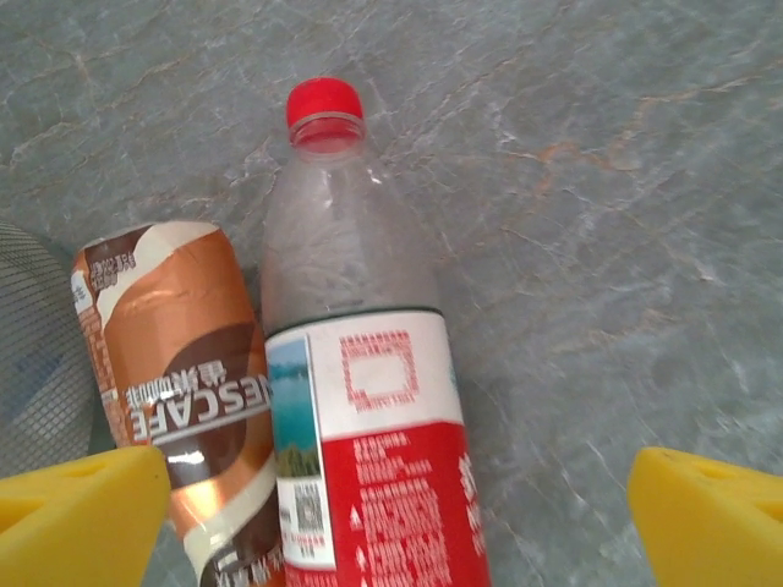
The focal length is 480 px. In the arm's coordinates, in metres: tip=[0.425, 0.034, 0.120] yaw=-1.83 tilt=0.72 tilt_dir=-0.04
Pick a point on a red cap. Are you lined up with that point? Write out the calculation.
Red cap: pixel (319, 94)
Going straight down, the gripper lands at: (430, 448)
Error right in the picture ≈ -0.042 m
Error up in the picture ≈ 0.132 m
Picture right, in the arm's axes = (cos(yaw), sin(yaw)) = (cos(-1.83), sin(-1.83)) = (-0.256, -0.967)
Picture up, in the arm's axes = (-sin(yaw), cos(yaw)) = (0.967, -0.256)
Move = error right · picture right + error up · picture up = -0.042 · (-0.256, -0.967) + 0.132 · (0.967, -0.256) = (0.138, 0.007) m
New position = tip + move = (0.425, 0.034) + (0.138, 0.007) = (0.563, 0.041) m
Length of the move = √(0.138² + 0.007²) = 0.138 m
Lined up (within 0.02 m)? 0.138 ≥ 0.02, so no
